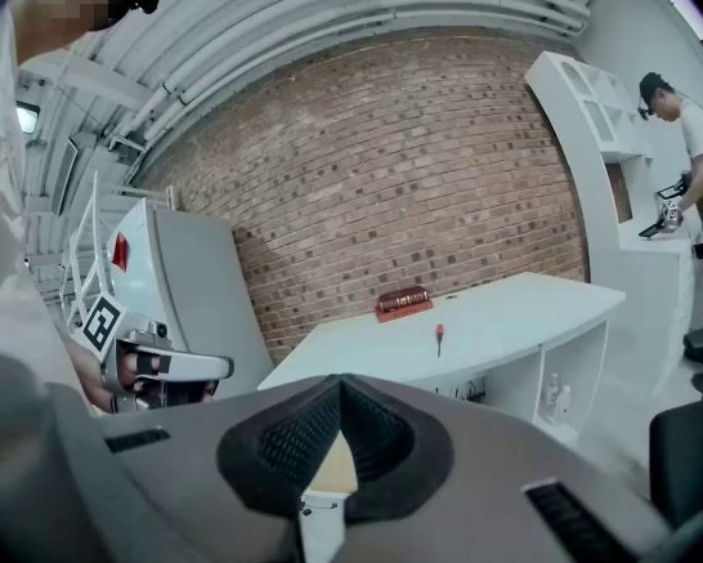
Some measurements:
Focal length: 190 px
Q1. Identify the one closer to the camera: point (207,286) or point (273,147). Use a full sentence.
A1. Of point (207,286) and point (273,147), the camera is closer to point (207,286).

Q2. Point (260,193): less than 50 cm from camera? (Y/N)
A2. N

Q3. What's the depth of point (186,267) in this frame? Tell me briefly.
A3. The camera depth at point (186,267) is 69.9 cm.

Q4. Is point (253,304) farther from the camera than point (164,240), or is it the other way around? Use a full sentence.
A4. From the camera's viewpoint, the farther of point (253,304) and point (164,240) is point (253,304).

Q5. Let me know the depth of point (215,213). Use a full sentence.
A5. From the look of it, point (215,213) is 112.7 cm from the camera.

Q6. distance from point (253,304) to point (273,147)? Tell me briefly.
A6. The distance of point (253,304) from point (273,147) is about 101.4 cm.

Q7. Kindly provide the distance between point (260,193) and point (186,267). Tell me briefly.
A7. From point (260,193) to point (186,267) it is 62.8 cm.

